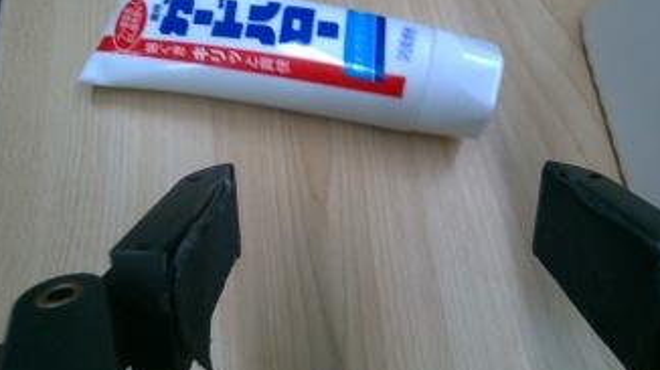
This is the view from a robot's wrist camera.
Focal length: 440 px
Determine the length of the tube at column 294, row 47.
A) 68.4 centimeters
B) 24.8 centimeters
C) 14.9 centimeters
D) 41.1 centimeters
C
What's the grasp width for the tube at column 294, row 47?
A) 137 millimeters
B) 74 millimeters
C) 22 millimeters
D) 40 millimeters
D
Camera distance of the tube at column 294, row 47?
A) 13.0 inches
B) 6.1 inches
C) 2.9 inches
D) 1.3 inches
B
